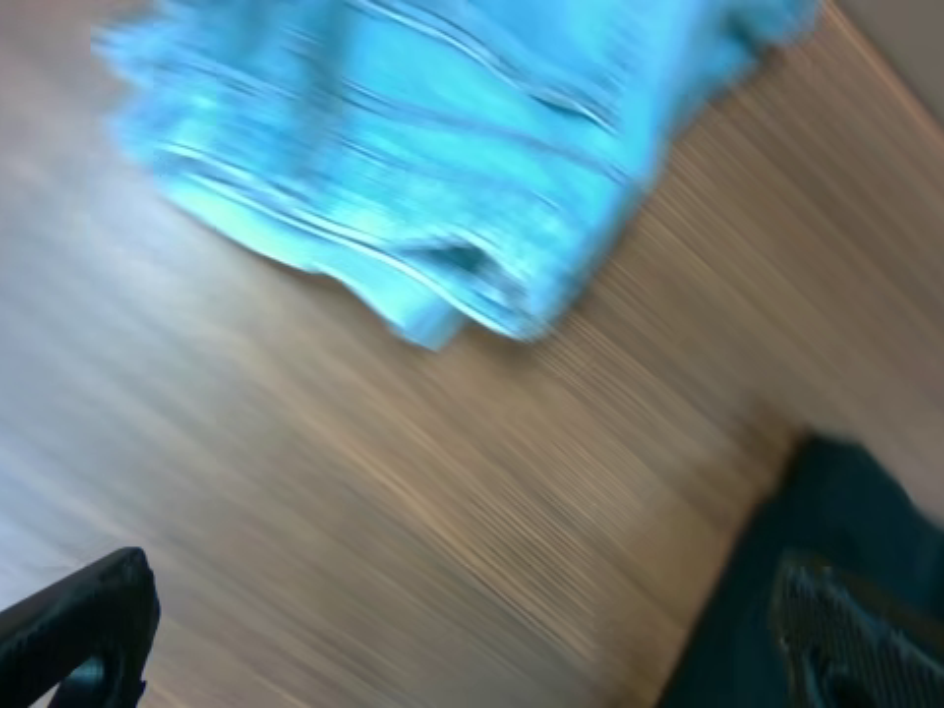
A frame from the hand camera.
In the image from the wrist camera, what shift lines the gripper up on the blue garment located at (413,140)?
2.4 centimeters to the left, 3.4 centimeters up
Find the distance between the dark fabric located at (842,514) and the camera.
Roughly 35.8 centimeters
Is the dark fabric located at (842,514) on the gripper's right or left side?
Right
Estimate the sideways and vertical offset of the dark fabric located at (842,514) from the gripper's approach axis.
21.1 centimeters to the right, 16.6 centimeters down
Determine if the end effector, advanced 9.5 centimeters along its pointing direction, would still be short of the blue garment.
Yep
